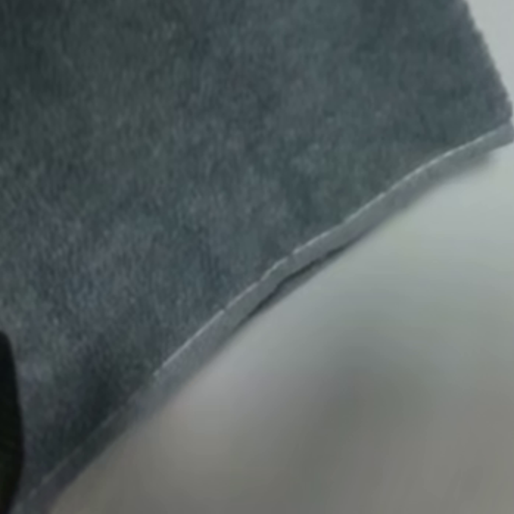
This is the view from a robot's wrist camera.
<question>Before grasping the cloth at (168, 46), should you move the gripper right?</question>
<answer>no</answer>
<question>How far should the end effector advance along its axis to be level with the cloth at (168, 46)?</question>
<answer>~10.2 cm</answer>
